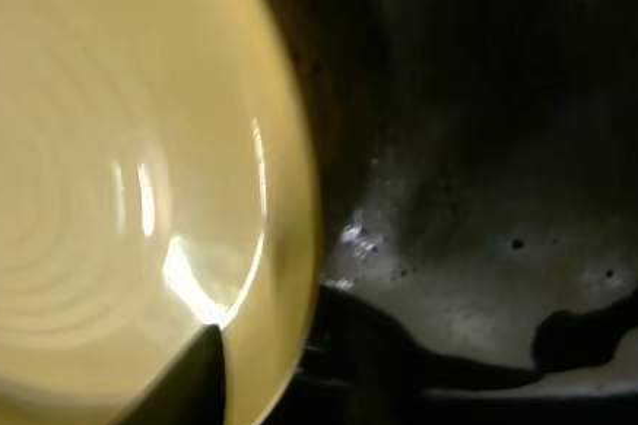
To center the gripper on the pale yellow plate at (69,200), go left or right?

left

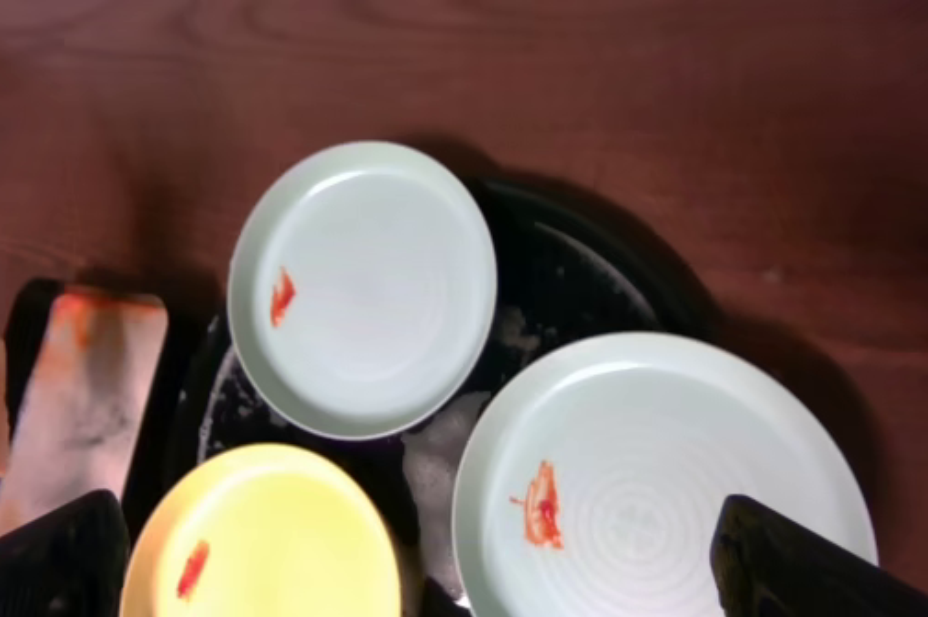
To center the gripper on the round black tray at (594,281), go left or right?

right

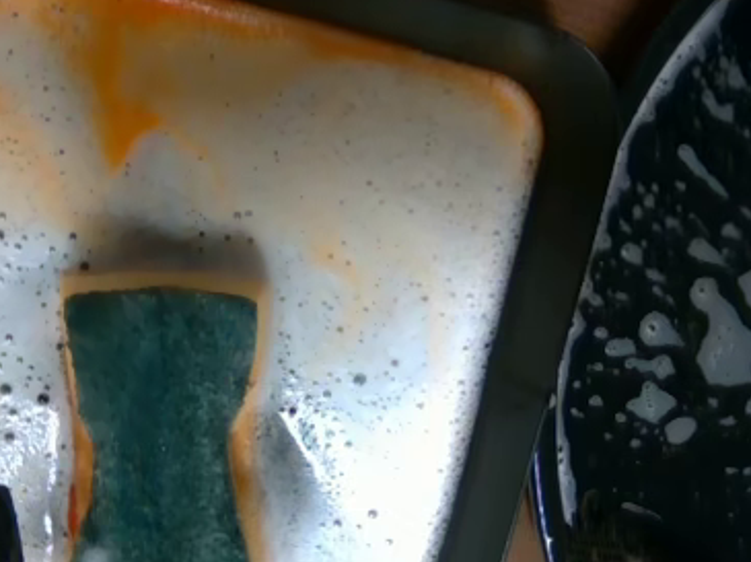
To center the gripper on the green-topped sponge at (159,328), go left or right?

left

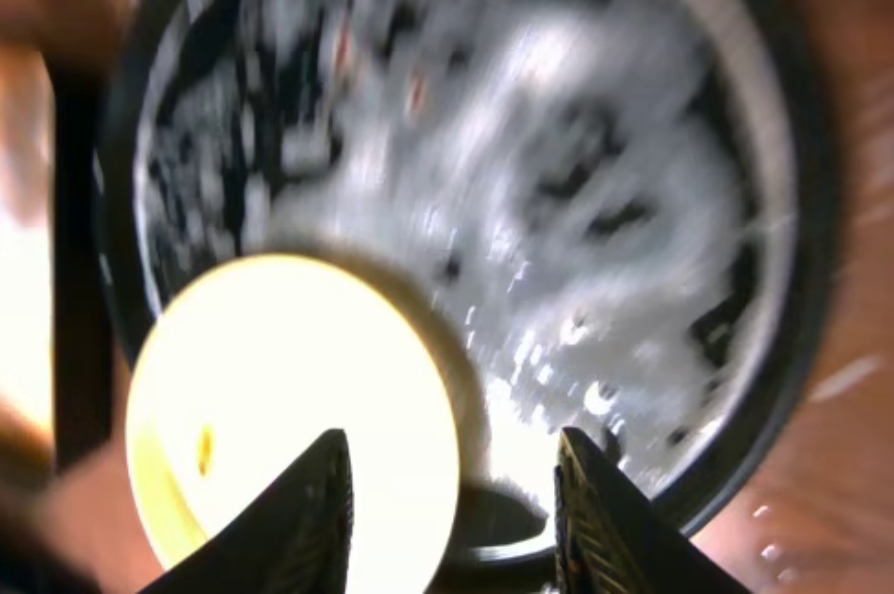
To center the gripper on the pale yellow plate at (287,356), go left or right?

left

